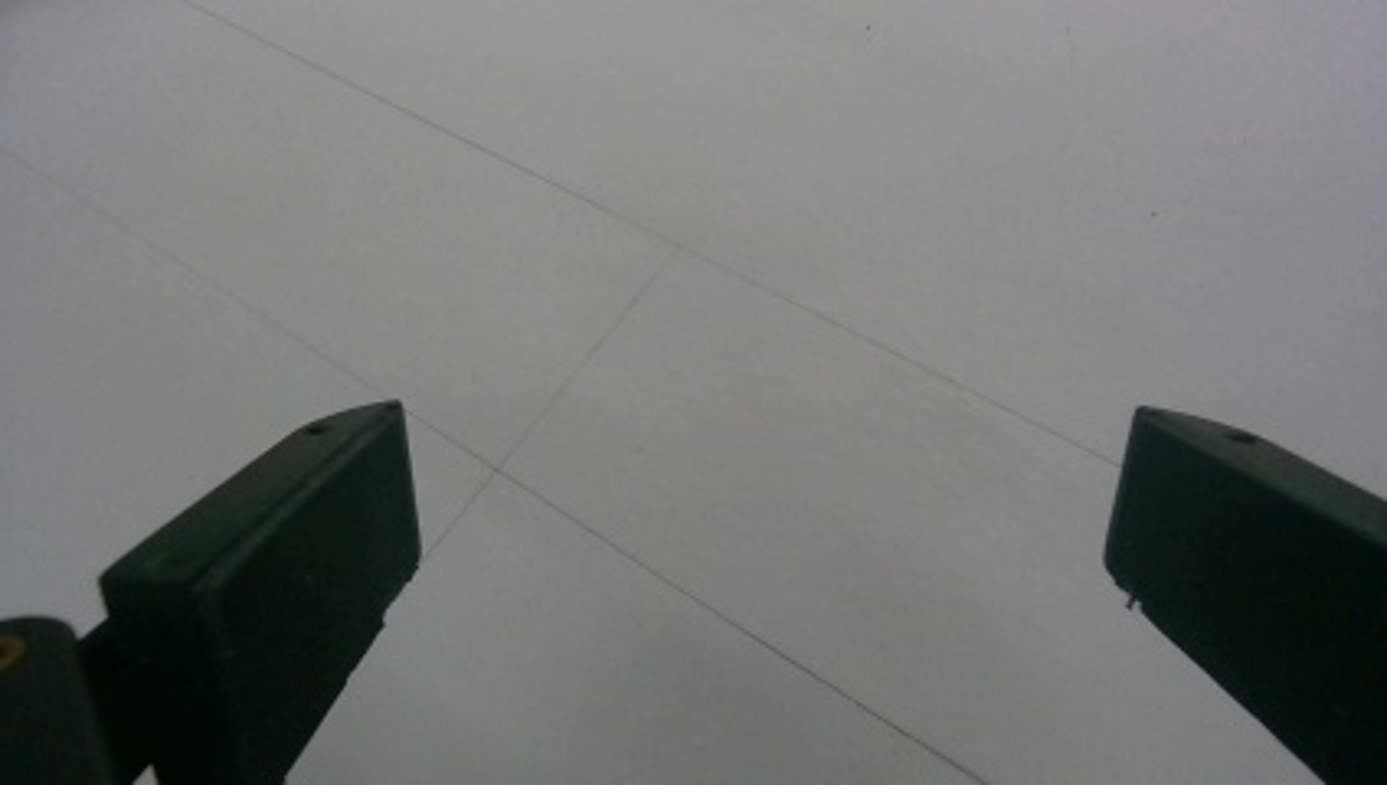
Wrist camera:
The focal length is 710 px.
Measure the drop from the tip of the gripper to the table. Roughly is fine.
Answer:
3 in
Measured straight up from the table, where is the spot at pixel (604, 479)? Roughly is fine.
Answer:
0 in
